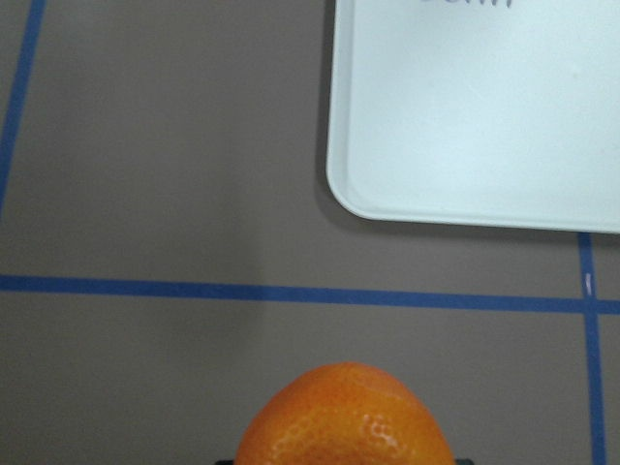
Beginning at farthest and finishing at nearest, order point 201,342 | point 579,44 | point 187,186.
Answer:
point 579,44, point 187,186, point 201,342

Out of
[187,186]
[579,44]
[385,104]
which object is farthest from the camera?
[579,44]

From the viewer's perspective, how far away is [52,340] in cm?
27.6

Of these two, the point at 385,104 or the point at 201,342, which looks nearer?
the point at 201,342

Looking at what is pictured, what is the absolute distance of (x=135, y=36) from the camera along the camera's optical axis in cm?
32.4

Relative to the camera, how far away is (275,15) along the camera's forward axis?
0.34 metres

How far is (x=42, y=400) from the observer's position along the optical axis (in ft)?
0.88

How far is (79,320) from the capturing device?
27.9 centimetres

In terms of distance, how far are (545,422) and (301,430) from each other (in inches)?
8.70

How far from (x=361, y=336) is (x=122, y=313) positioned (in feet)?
0.50

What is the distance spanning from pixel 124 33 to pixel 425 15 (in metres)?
0.23

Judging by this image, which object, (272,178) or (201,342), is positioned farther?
(272,178)

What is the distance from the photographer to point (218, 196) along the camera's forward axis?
0.30 meters

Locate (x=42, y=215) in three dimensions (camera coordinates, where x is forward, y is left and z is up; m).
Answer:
(0.292, 0.174, 0.013)

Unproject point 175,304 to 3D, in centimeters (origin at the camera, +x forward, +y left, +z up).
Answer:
(28.6, 8.5, -4.4)

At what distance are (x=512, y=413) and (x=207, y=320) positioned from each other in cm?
20.3

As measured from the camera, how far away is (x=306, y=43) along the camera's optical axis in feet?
1.09

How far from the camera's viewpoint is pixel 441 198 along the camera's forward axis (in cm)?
31.1

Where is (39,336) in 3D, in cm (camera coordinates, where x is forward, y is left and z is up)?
(27.6, 16.6, -6.2)

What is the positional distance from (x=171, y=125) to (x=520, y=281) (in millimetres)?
261

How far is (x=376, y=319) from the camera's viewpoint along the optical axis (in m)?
0.29

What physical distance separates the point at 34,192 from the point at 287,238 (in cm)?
16.8

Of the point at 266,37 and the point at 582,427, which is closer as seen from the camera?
the point at 582,427
